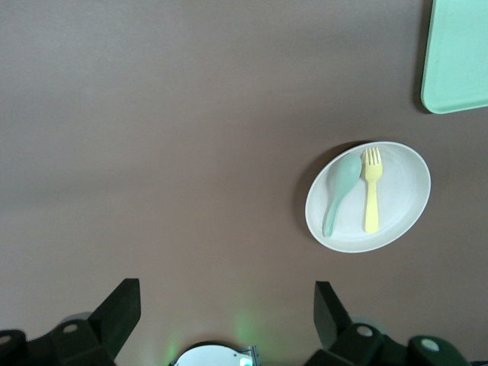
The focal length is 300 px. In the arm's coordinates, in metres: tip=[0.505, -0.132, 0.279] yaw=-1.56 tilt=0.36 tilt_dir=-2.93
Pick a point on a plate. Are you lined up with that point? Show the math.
Plate: pixel (400, 217)
Going straight down, the gripper lands at: (222, 145)
Offset right in the image ≈ 0.292 m
Offset up in the image ≈ -0.140 m
Image right, in the arm's axes = (cos(yaw), sin(yaw)) = (cos(-1.56), sin(-1.56)) = (0.011, -1.000)
Image up, in the arm's axes = (-sin(yaw), cos(yaw)) = (1.000, 0.011)
Move = offset right × image right + offset up × image up = 0.292 × (0.011, -1.000) + (-0.140) × (1.000, 0.011) = (-0.137, -0.294) m
Goal = tip + move = (0.505, -0.132) + (-0.137, -0.294) = (0.368, -0.426) m
Length of the move = √((-0.137)² + (-0.294)²) = 0.324 m
Lined up (within 0.02 m)? 0.324 ≥ 0.02, so no
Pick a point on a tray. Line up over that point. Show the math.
Tray: pixel (457, 54)
Going straight down, the gripper lands at: (222, 145)
Offset right in the image ≈ 0.313 m
Offset up in the image ≈ 0.112 m
Image right, in the arm's axes = (cos(yaw), sin(yaw)) = (cos(-1.56), sin(-1.56)) = (0.011, -1.000)
Image up, in the arm's axes = (-sin(yaw), cos(yaw)) = (1.000, 0.011)
Move = offset right × image right + offset up × image up = 0.313 × (0.011, -1.000) + 0.112 × (1.000, 0.011) = (0.115, -0.312) m
Goal = tip + move = (0.505, -0.132) + (0.115, -0.312) = (0.620, -0.444) m
Length of the move = √(0.115² + (-0.312)²) = 0.333 m
Lined up before moving (within 0.02 m)? 0.333 ≥ 0.02, so no
